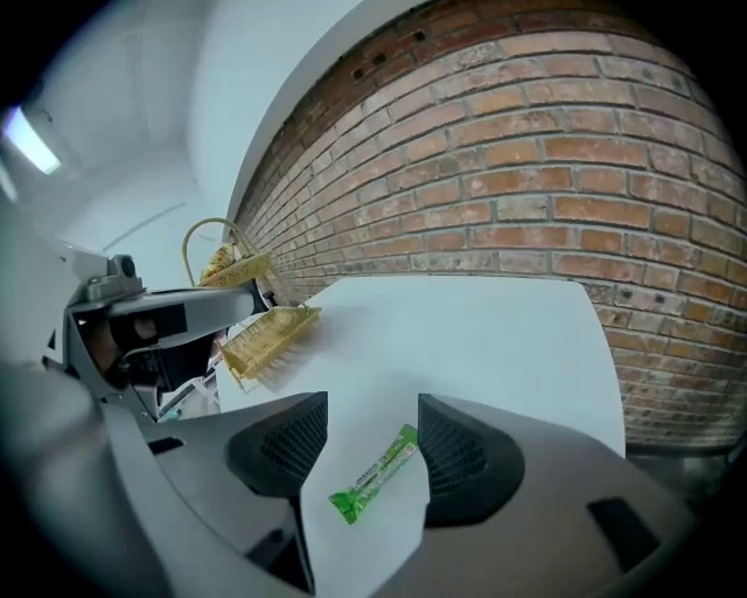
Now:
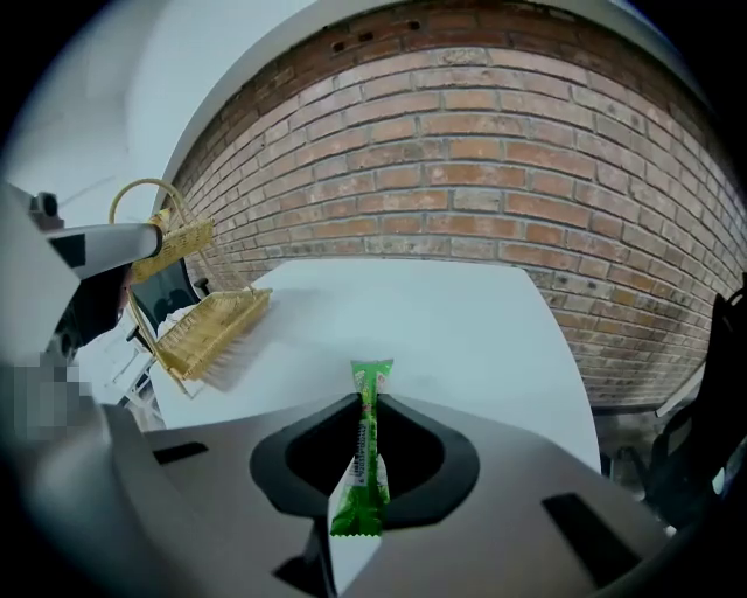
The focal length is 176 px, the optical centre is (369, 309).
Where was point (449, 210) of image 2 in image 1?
[494, 223]
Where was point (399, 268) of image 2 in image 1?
[444, 285]
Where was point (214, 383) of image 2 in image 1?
[266, 384]
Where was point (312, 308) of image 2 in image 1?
[356, 326]
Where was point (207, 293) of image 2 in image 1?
[273, 304]
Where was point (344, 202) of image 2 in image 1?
[389, 223]
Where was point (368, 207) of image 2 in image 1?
[411, 226]
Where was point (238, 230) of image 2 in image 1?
[299, 250]
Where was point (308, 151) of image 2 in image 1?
[351, 178]
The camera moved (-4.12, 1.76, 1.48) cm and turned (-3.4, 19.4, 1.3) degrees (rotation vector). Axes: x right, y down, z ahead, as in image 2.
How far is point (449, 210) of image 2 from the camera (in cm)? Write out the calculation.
Match in image 1: (494, 223)
Lens distortion: too large to triangulate
Depth by eye ≈ 37.7 cm
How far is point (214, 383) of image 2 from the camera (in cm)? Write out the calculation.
Match in image 1: (266, 384)
Lens distortion: too large to triangulate
Depth by eye ≈ 21.7 cm
